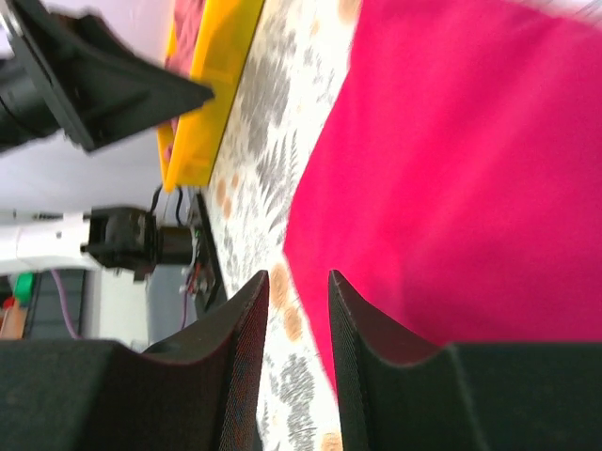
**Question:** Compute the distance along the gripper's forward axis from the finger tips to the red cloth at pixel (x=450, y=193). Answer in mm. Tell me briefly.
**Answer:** About 28 mm.

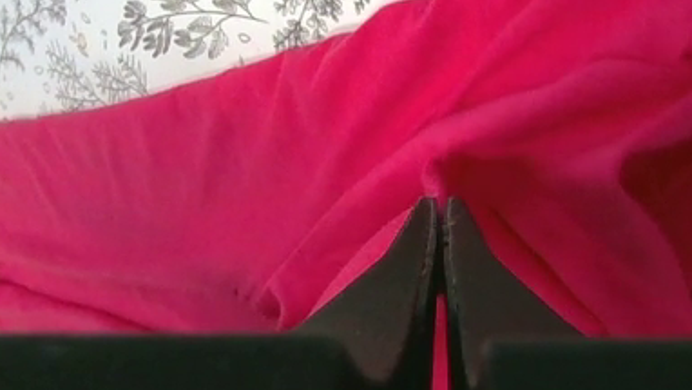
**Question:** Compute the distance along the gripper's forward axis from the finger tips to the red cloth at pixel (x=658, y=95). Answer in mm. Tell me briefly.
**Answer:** About 11 mm.

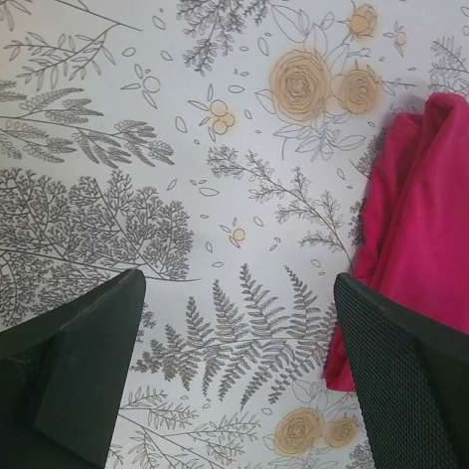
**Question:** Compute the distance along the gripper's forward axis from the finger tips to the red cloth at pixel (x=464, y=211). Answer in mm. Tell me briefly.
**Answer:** About 94 mm.

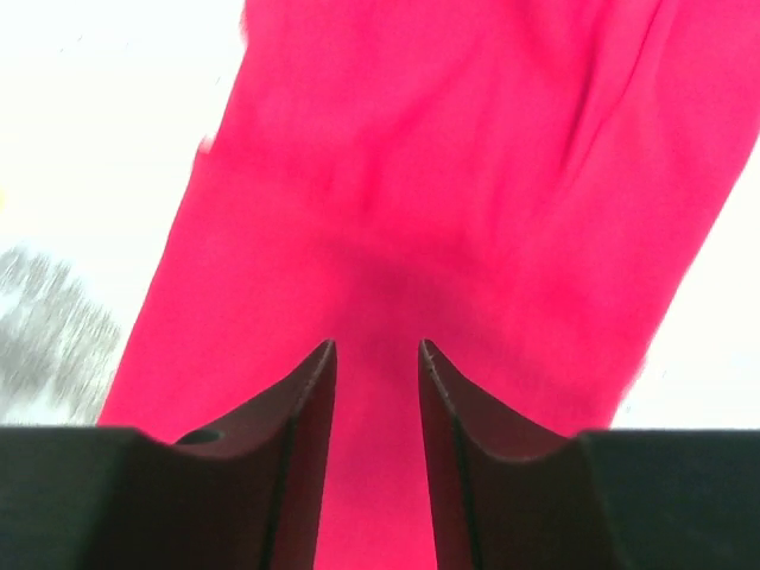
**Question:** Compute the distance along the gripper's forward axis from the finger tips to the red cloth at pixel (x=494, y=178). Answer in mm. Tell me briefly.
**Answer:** About 92 mm.

